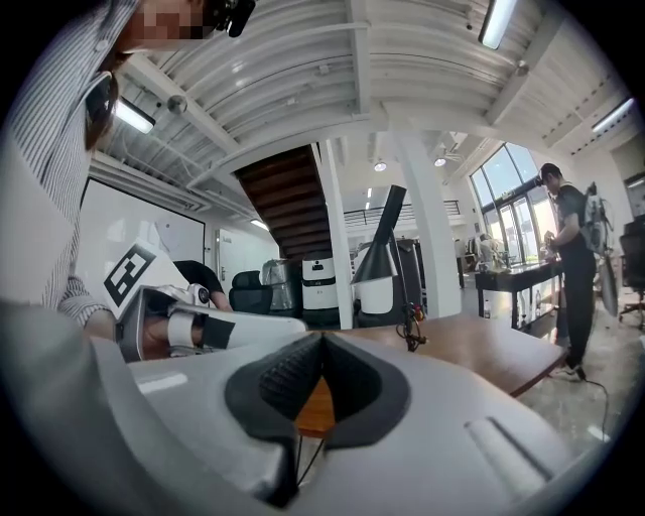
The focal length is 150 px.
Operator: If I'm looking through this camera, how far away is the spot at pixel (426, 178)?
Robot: The depth is 113 cm.
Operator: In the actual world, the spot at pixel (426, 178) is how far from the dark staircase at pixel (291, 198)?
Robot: Straight line: 201 cm.
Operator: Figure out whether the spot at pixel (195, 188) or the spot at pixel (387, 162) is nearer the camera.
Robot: The spot at pixel (195, 188), by the look of it.
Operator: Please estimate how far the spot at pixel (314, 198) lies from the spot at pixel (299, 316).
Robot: I'd say 203 cm.
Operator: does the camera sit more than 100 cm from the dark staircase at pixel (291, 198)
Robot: yes
